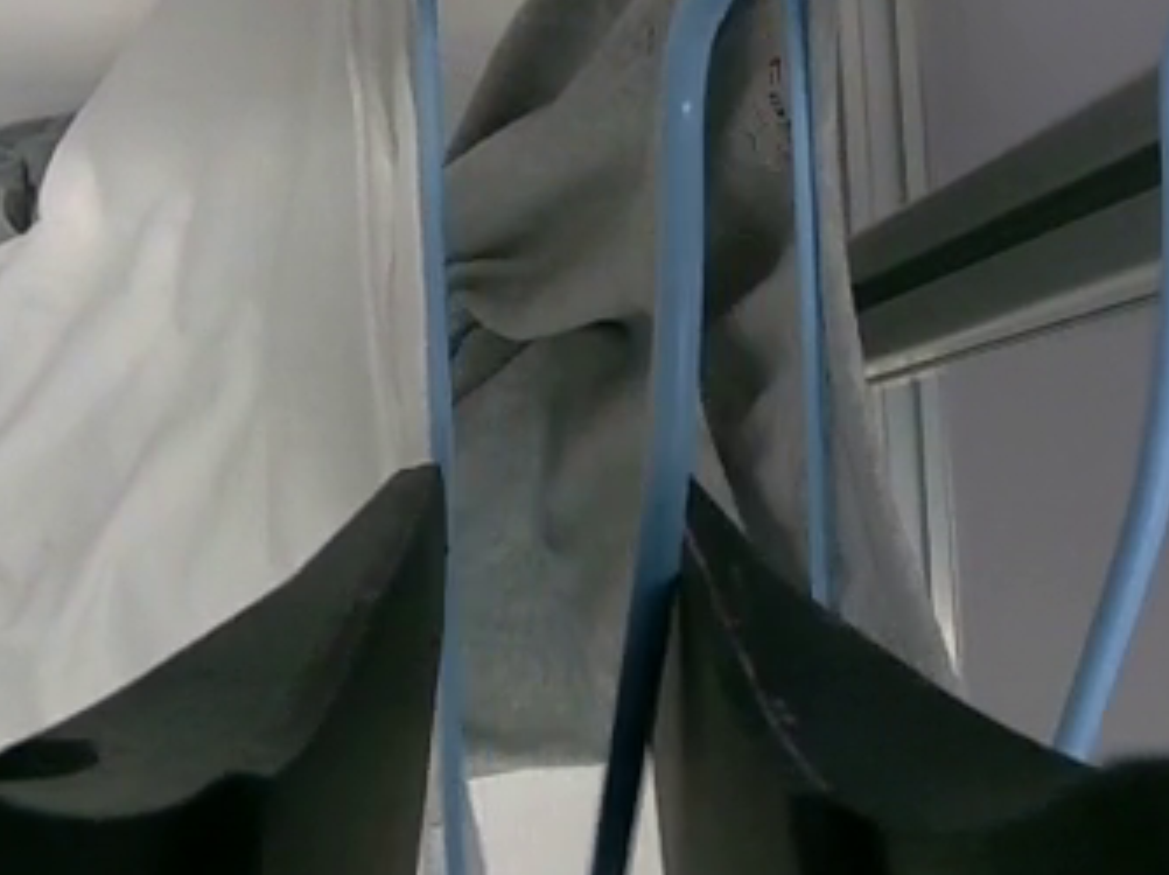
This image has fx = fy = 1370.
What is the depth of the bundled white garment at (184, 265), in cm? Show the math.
Actual size ≈ 15.2 cm
Edges: (54, 164), (421, 450)
Apparent size = √((421 - 54)² + (450 - 164)²) = 465 px
Depth = focal length × actual size / apparent size = 1370 × 15.2 / 465 = 44.8 cm
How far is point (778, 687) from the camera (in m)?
0.086
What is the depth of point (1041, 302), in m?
0.296
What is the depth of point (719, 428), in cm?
28.5
